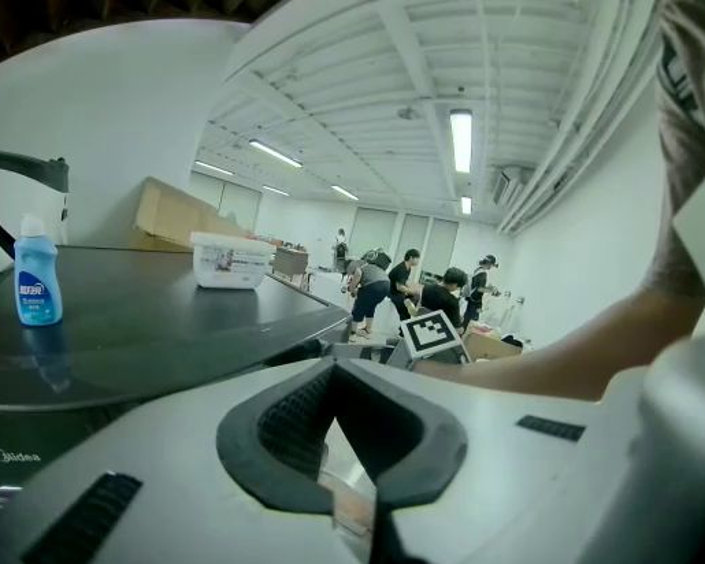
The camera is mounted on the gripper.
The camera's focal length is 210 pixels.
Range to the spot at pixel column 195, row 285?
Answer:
32.6 cm
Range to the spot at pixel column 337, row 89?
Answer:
169.9 cm
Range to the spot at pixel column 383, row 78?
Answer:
143.1 cm
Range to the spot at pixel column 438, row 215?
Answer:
435.9 cm
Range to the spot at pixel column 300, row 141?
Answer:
313.0 cm
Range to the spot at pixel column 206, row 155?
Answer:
352.5 cm
